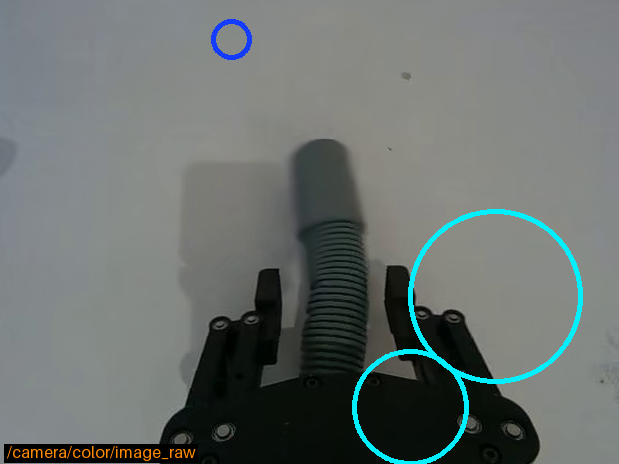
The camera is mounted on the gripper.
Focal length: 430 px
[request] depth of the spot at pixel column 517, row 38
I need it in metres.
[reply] 0.241m
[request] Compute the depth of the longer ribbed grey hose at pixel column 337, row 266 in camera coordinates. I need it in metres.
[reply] 0.162m
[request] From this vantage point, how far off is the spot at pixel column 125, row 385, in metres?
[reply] 0.161m
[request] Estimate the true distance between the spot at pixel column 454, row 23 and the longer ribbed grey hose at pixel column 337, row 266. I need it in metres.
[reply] 0.169m
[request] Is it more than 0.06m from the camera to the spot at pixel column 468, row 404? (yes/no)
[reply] Yes
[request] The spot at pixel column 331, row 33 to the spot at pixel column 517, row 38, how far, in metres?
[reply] 0.108m
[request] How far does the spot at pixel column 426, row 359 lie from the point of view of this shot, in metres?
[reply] 0.142m
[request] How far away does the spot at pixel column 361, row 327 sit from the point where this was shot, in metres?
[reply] 0.155m
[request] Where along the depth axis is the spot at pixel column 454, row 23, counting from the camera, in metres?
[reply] 0.240m
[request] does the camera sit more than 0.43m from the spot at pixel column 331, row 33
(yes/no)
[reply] No
